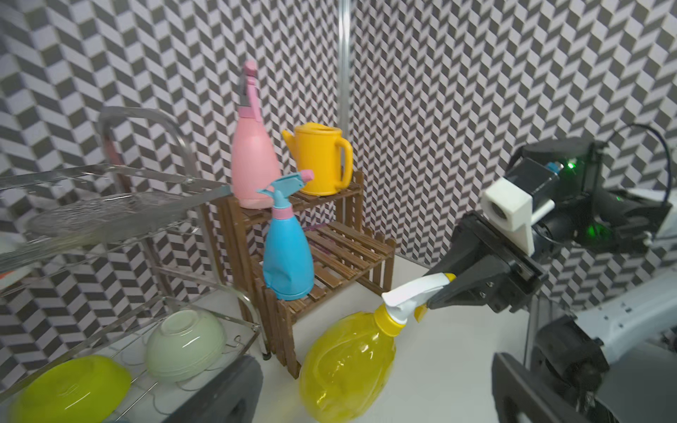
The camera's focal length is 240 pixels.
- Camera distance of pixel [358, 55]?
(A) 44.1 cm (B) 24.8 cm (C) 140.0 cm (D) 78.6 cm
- D
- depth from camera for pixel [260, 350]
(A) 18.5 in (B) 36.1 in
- A
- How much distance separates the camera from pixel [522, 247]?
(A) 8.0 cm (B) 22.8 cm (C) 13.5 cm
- B
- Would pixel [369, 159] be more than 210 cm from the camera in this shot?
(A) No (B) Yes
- A
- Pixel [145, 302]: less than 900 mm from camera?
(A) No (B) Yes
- B
